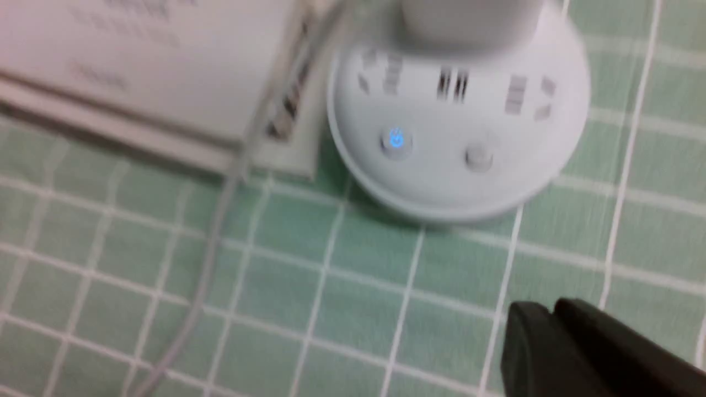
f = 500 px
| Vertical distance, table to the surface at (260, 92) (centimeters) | 3.7 |
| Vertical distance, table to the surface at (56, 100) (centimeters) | 2.7 |
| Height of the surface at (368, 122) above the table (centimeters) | 3.1 |
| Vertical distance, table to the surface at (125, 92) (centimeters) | 3.7 |
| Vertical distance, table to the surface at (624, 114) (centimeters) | 0.0 |
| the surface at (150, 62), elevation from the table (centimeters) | 3.7 |
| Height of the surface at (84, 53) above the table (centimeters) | 3.7 |
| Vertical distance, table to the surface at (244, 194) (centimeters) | 0.0 |
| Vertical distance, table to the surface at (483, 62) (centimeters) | 3.2 |
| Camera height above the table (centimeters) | 28.1 |
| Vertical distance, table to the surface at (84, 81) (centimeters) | 3.6 |
